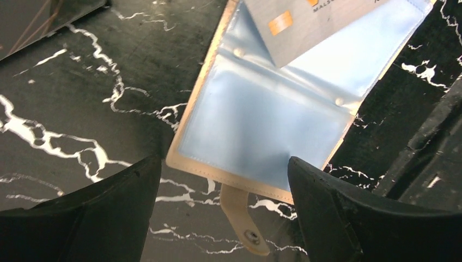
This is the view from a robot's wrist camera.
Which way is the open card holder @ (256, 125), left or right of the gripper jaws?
Right.

